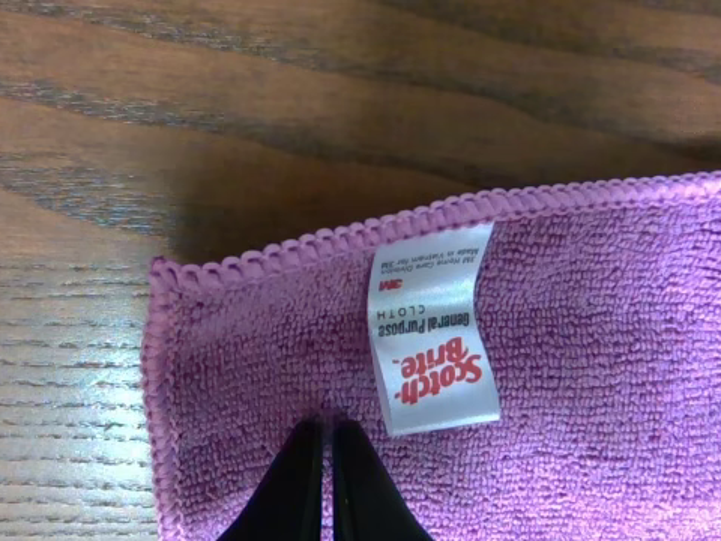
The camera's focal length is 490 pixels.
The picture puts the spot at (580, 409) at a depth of 9.9 centimeters.
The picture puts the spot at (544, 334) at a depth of 9.5 centimeters.
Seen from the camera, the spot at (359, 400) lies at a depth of 9.2 centimeters.
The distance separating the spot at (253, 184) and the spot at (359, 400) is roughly 4.4 centimeters.
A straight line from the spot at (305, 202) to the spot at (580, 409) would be 6.8 centimeters long.
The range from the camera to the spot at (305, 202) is 8.8 centimeters.
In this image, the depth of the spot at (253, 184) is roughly 8.6 centimeters.
